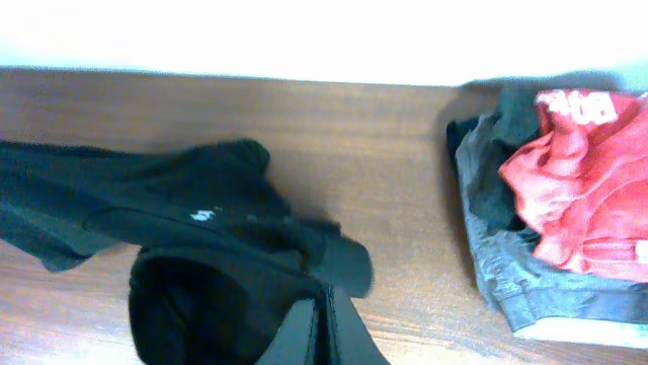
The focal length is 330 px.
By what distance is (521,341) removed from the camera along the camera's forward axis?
0.429m

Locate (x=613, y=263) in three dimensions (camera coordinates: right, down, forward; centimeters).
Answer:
(32.6, 9.1, 36.3)

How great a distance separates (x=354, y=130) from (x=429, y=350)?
1.149 feet

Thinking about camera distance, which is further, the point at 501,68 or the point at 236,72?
the point at 236,72

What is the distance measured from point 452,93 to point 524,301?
0.347m

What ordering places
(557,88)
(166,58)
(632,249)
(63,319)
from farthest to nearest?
(166,58), (557,88), (63,319), (632,249)

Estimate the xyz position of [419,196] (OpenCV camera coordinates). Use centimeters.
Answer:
(15.4, 2.3, 51.3)

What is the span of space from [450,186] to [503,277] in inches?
6.31

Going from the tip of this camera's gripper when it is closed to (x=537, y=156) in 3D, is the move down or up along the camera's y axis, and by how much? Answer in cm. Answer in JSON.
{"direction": "up", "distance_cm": 6.4}

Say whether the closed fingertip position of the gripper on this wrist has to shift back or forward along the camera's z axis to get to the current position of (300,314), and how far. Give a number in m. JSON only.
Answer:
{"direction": "back", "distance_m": 0.022}

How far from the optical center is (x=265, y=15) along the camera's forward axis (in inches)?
19.25

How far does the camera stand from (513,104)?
45.0 centimetres

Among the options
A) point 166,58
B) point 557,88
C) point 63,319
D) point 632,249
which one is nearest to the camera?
point 632,249

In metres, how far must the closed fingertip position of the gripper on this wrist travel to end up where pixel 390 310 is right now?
0.405

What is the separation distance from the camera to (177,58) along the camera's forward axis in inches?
24.02

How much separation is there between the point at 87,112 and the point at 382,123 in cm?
57.5

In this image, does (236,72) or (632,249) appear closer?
(632,249)

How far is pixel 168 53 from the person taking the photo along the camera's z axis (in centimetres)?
60.1

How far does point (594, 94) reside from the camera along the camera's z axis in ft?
1.336

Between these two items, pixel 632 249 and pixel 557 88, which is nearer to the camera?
pixel 632 249

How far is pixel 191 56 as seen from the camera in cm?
60.2

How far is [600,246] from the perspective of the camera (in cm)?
36.7

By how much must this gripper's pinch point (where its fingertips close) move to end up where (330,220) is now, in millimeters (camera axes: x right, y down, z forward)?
(15, 26, 419)

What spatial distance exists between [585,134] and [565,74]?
7.05 inches

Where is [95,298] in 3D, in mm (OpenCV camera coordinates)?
(-355, 184, 513)

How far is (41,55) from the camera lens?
65.7cm

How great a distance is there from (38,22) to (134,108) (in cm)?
19.7
